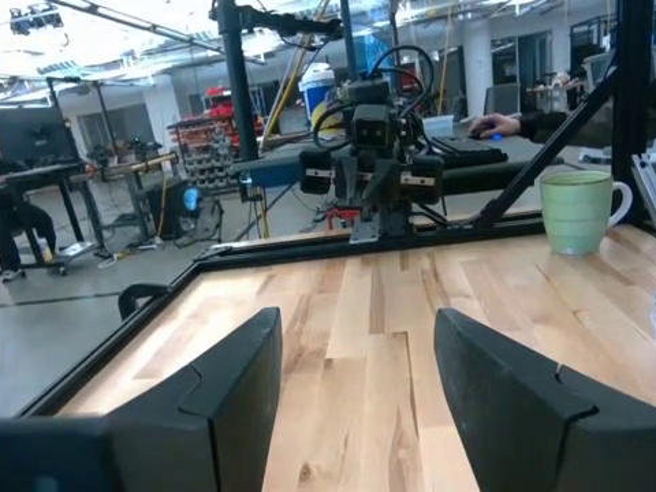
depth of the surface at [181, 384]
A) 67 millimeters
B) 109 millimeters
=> A
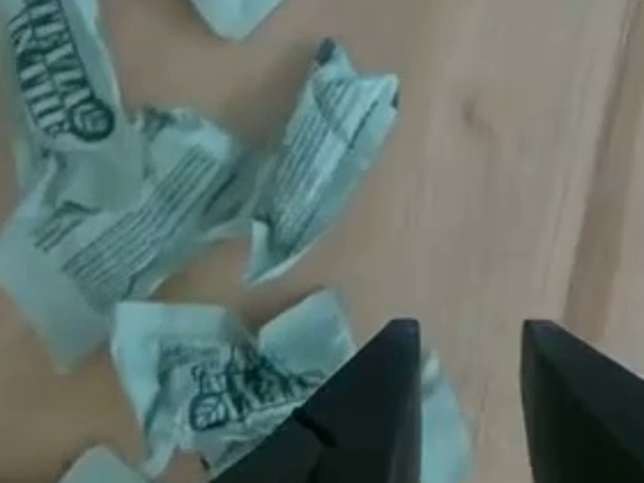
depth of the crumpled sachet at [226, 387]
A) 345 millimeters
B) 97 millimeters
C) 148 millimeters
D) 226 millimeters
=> C
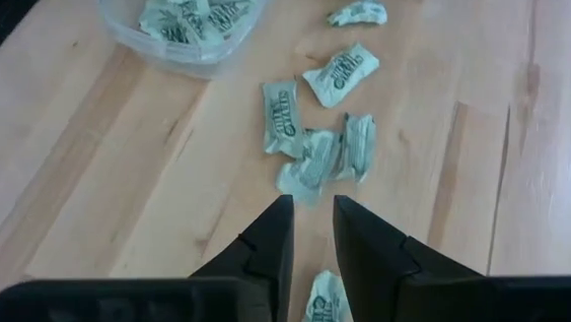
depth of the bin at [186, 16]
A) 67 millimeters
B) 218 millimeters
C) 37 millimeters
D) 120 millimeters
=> B
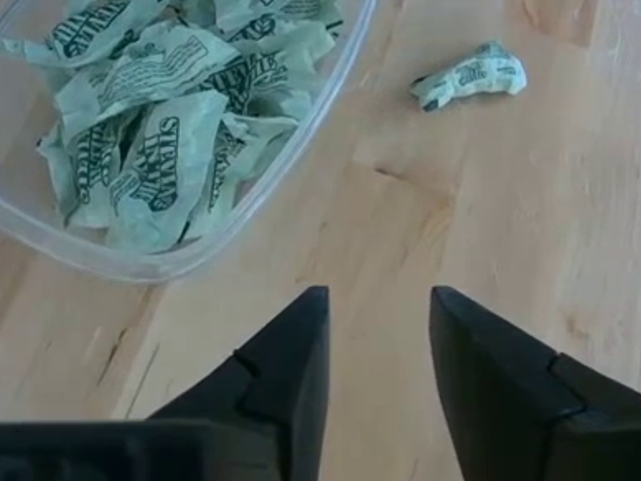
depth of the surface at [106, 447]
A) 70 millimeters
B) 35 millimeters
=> B
